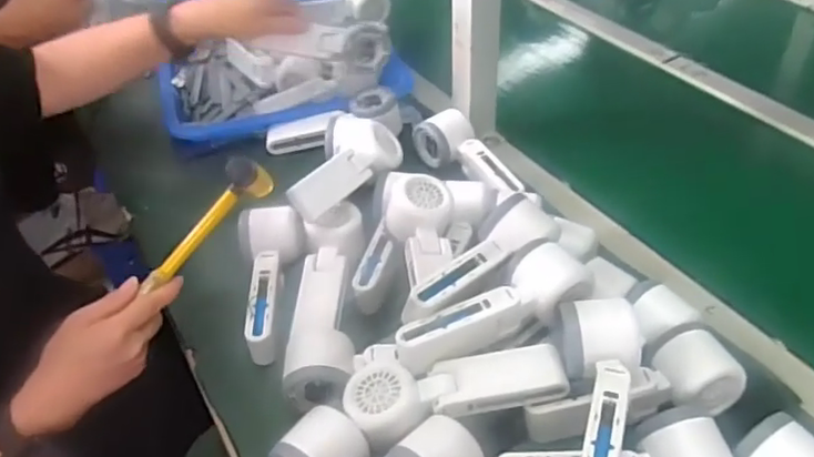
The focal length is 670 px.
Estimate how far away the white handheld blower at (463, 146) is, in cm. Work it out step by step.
Edges: (444, 110), (515, 192)
Physical size: about 12.5 cm
Apparent size = sqrt((515 - 444)^2 + (192 - 110)^2) = 108 px
Distance = focal length * physical size / apparent size = 670 * 12.5 / 108 = 77.5 cm
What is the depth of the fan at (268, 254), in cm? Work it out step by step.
Edges: (262, 207), (272, 362)
Physical size: about 14.5 cm
Apparent size = sqrt((272 - 262)^2 + (362 - 207)^2) = 155 px
Distance = focal length * physical size / apparent size = 670 * 14.5 / 155 = 62.7 cm
